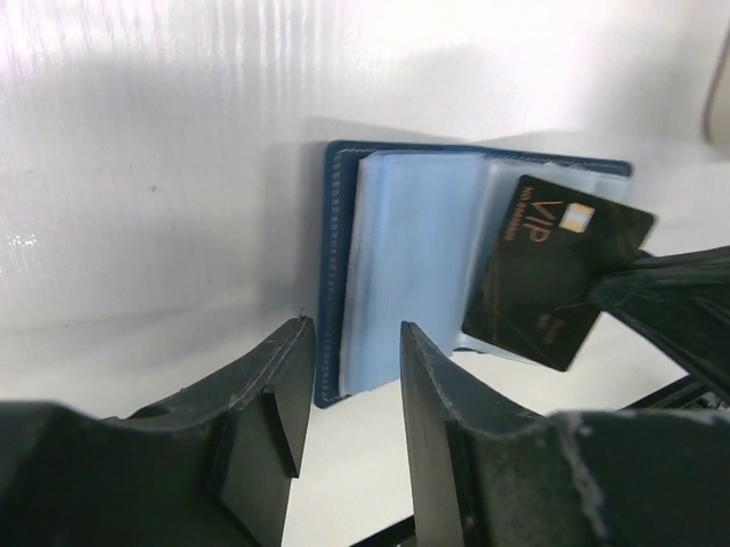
### To push the black VIP credit card at column 564, row 236 away from the gripper, which side of it should your hand go on, right or left, as seen from the camera?
Left

### Once the photo is flipped left to right, which side of the frame holds the black VIP credit card at column 564, row 236, right or left?
Left

